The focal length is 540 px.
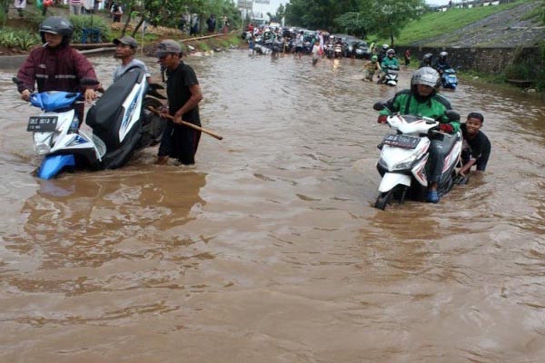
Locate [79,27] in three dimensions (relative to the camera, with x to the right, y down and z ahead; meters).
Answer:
(-7.35, -5.86, 20.77)

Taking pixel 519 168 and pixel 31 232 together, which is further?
pixel 519 168

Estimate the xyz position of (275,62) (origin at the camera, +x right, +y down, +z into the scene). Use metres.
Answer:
(0.17, -5.88, 26.89)

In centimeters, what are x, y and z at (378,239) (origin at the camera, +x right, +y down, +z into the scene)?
(84, 46, 432)

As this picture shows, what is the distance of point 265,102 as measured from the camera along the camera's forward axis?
1184 centimetres

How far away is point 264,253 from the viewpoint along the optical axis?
3.79 m

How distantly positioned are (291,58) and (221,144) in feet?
85.2

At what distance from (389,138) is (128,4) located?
21.3m

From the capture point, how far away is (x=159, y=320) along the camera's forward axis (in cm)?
275

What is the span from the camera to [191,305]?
2.94 meters

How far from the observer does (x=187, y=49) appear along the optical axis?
26219 millimetres

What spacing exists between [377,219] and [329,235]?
2.43ft

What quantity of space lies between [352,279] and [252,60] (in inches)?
958

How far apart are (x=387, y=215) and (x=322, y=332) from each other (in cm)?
243

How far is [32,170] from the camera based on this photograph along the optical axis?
539 centimetres

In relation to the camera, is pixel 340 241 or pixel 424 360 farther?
pixel 340 241

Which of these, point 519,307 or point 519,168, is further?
point 519,168

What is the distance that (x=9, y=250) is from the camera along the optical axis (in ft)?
11.3

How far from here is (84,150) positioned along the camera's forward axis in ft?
17.2

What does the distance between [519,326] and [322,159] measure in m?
4.36

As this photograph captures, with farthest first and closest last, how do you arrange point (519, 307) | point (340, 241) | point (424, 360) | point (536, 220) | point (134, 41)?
point (134, 41) → point (536, 220) → point (340, 241) → point (519, 307) → point (424, 360)

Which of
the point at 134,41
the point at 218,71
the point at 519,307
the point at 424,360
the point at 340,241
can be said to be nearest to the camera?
the point at 424,360

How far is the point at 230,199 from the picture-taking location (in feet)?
16.5
